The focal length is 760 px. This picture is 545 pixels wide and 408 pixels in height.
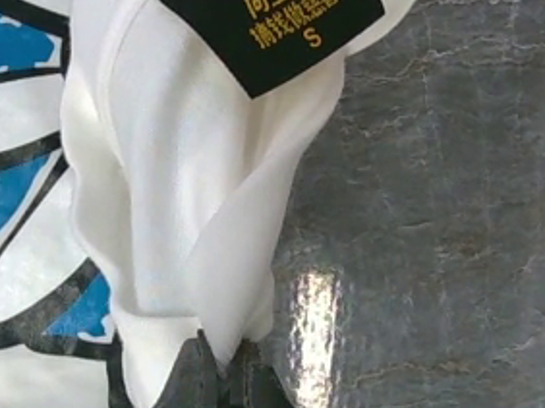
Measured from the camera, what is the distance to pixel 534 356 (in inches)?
10.38

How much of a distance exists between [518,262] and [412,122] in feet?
0.198

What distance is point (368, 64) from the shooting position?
10.16 inches

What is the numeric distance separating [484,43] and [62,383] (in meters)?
0.183

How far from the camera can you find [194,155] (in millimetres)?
145

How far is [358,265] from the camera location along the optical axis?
0.847 feet

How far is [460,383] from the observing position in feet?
0.858

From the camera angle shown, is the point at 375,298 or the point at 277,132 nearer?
the point at 277,132

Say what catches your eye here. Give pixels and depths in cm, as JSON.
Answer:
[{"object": "shirt", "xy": [194, 174], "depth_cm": 14.5}]

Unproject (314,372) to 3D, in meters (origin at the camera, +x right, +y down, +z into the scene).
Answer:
(0.014, 0.058, 0.257)

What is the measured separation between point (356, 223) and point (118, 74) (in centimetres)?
13.1

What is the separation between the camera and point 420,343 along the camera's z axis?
0.260m

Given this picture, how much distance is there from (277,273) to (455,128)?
78 millimetres

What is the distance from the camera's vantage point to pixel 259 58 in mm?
148

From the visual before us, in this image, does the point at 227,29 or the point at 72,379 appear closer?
the point at 227,29

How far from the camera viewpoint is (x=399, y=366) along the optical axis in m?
0.260

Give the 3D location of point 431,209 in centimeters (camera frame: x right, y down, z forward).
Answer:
(5.4, 0.2, 26.0)
